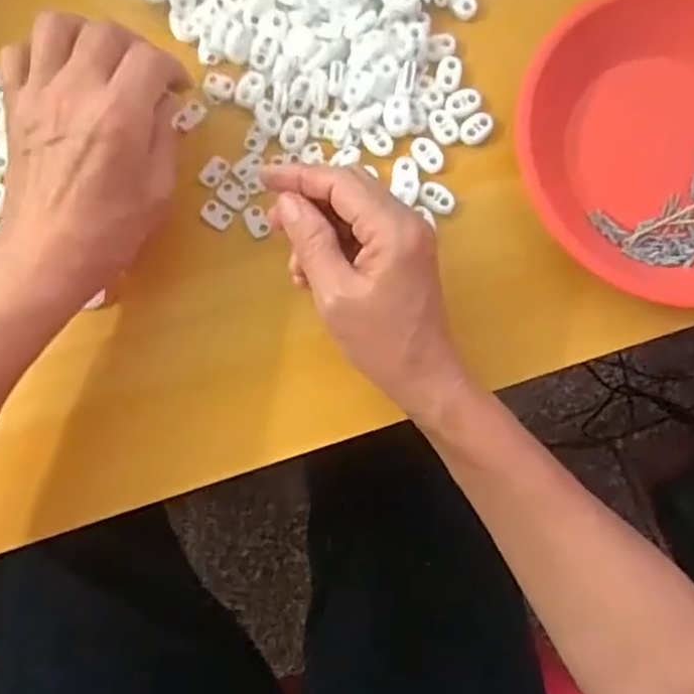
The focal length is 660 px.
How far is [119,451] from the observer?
380 mm

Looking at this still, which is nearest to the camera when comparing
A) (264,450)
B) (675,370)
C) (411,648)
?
(264,450)

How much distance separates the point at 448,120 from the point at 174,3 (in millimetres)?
174

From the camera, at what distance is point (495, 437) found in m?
0.32

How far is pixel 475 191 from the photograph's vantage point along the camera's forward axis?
1.297 ft

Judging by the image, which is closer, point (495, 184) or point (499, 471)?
point (499, 471)

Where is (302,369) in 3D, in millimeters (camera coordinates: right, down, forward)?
(-25, 13, 376)

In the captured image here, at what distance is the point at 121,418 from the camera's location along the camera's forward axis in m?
0.38

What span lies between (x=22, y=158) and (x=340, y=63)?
7.18 inches

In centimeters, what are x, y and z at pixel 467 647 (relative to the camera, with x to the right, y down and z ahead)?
(8.6, 21.2, 45.7)

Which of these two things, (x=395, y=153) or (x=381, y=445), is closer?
(x=395, y=153)

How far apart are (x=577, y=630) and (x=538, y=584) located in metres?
0.03

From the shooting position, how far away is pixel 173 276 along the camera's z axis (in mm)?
383

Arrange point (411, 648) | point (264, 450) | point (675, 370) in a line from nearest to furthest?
point (264, 450) < point (411, 648) < point (675, 370)

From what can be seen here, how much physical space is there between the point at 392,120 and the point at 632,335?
189 millimetres

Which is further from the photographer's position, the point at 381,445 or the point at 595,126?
the point at 381,445

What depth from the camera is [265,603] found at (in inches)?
33.87

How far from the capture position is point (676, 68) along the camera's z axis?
402 mm

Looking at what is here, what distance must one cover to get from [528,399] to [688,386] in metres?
0.21

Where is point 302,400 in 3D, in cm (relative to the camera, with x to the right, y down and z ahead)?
(-2.5, 3.1, 37.6)

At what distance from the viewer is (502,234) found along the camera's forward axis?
39.1 cm

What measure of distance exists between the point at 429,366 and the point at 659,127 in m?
0.23

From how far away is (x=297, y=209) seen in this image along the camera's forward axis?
13.32 inches
